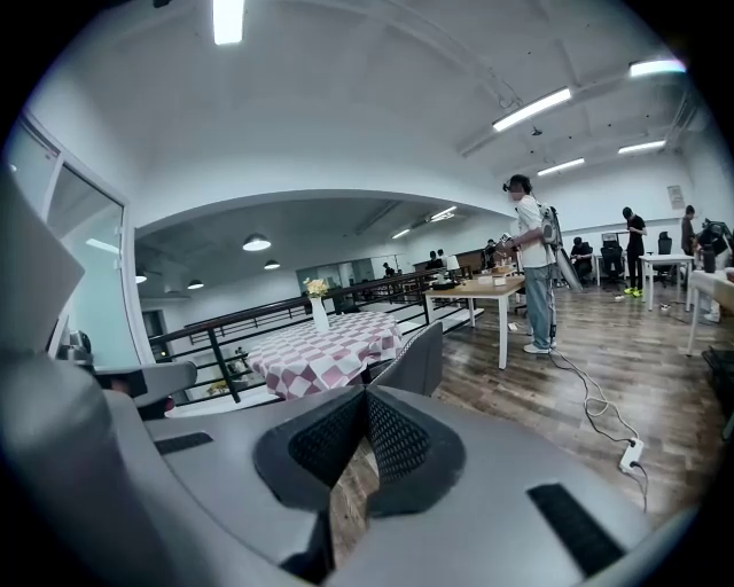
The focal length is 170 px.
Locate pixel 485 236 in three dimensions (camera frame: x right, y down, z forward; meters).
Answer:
(4.027, -2.132, 5.049)

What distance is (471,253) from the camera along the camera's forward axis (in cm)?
542.9

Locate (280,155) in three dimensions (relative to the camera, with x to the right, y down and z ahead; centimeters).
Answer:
(-98.4, -164.6, 152.7)

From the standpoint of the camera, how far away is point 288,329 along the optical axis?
1.409 metres

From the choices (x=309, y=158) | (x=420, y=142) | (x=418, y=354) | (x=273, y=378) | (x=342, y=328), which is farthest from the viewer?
(x=420, y=142)

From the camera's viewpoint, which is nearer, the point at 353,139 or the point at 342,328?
the point at 342,328

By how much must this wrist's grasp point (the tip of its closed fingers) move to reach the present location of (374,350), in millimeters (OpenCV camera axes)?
(44, 192, 713)

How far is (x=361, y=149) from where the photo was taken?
197.6cm

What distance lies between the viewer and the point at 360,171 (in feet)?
6.443

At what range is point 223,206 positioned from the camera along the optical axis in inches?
54.19

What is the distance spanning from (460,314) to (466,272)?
0.873 m

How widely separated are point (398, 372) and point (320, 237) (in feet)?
18.717

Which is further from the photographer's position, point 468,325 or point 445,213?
point 445,213

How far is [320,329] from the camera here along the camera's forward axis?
3.768 feet

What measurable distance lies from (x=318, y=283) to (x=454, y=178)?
358.3cm

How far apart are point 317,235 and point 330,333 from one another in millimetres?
5141

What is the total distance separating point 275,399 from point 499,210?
19.577ft

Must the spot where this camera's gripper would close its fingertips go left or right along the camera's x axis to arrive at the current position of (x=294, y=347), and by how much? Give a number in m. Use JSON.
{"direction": "left", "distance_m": 0.395}

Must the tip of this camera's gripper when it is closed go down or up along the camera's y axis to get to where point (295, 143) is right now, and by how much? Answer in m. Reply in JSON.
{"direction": "up", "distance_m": 1.930}

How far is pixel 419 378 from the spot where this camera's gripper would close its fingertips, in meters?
0.600

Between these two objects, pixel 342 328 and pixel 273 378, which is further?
pixel 342 328

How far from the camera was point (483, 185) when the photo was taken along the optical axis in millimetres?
3380

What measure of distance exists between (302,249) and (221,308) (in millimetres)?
3047

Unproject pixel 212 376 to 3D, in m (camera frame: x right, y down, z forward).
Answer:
(-2.474, 1.239, 2.116)

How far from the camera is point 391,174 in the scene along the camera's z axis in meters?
2.179

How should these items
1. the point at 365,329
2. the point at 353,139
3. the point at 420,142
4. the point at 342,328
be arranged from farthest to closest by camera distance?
the point at 420,142 → the point at 353,139 → the point at 342,328 → the point at 365,329

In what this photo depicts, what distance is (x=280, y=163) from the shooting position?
1534 mm
